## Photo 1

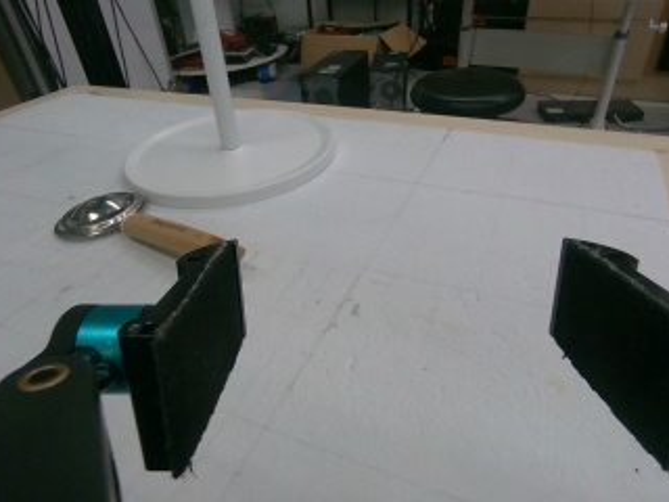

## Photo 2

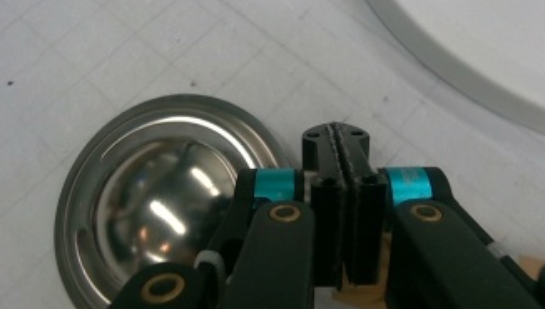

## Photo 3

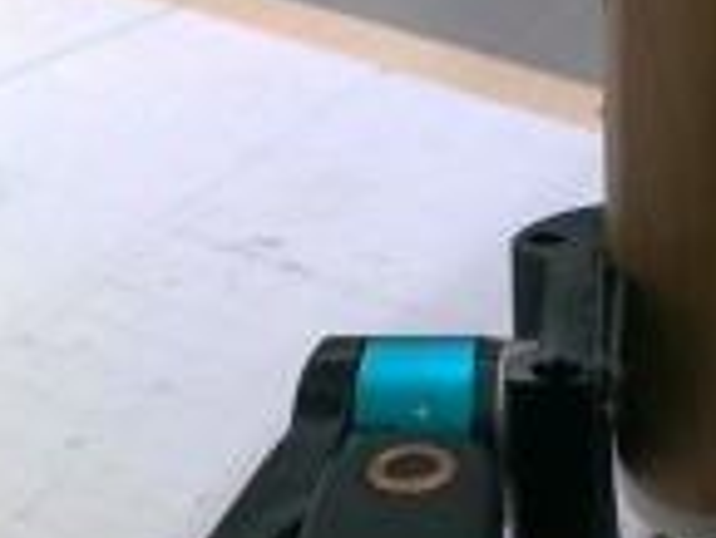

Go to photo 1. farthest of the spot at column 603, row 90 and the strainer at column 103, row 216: The spot at column 603, row 90
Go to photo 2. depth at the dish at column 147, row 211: 92 mm
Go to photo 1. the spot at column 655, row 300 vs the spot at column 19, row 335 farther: The spot at column 19, row 335
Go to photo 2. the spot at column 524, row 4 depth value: 112 mm
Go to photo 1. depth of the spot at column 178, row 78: 2875 mm
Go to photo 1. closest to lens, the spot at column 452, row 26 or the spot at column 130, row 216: The spot at column 130, row 216
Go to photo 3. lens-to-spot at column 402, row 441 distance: 72 mm
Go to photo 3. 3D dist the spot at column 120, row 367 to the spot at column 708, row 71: 294 mm
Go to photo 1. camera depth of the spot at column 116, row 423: 224 mm
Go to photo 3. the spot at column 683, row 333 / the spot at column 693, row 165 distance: 14 mm
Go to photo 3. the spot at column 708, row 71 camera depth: 72 mm
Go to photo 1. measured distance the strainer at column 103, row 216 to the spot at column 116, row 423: 209 mm
